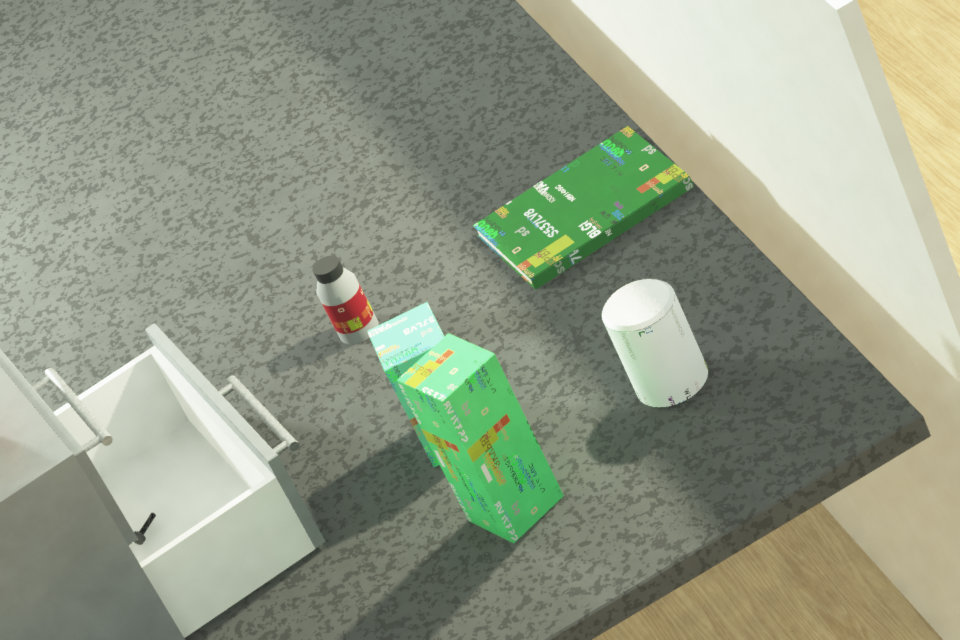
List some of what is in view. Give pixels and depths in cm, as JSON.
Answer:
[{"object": "book", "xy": [582, 207], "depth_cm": 358.9}, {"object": "bottle", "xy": [343, 300], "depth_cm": 354.6}]

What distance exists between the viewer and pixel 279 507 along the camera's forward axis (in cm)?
330.0

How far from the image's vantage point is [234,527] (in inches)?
129.32

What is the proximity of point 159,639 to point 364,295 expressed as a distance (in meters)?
0.48

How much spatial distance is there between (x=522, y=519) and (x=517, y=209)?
49.4 centimetres

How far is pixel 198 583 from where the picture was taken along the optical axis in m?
3.29

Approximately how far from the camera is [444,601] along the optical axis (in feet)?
10.56

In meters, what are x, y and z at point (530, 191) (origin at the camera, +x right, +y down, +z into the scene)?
(0.054, -0.138, 3.646)

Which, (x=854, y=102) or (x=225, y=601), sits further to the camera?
(x=225, y=601)

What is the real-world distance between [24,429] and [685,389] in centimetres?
63.6

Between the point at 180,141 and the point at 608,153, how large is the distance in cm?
61.3

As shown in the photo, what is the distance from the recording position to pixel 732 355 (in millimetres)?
3338

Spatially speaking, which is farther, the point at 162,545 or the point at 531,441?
the point at 162,545

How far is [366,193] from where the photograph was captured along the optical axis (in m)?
3.79

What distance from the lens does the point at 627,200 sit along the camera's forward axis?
11.710 ft

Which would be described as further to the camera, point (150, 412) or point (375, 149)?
point (375, 149)

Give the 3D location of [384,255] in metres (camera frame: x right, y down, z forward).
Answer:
(-0.103, -0.070, 3.683)

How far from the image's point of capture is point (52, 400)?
12.162ft
